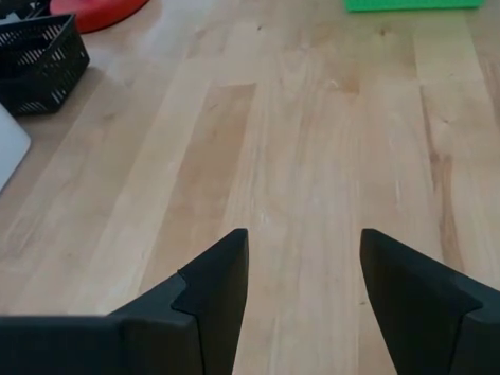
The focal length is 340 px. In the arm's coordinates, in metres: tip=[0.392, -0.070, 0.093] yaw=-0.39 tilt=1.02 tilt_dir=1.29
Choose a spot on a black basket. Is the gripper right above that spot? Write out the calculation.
Black basket: at (50, 55)
Going straight down, the gripper lands at: (324, 334)
Gap right in the image ≈ -0.246 m
Gap up in the image ≈ 0.262 m
Image right, in the arm's axes = (cos(yaw), sin(yaw)) = (cos(-0.39), sin(-0.39)) = (0.925, -0.380)
Image up, in the arm's axes = (-sin(yaw), cos(yaw)) = (0.380, 0.925)
Move = gap right × image right + gap up × image up = -0.246 × (0.925, -0.380) + 0.262 × (0.380, 0.925) = (-0.128, 0.336) m
Target = tip + move = (0.392, -0.070) + (-0.128, 0.336) = (0.264, 0.266) m
Distance to move = √((-0.128)² + 0.336²) = 0.360 m
Lined up (within 0.02 m)? 0.360 ≥ 0.02, so no
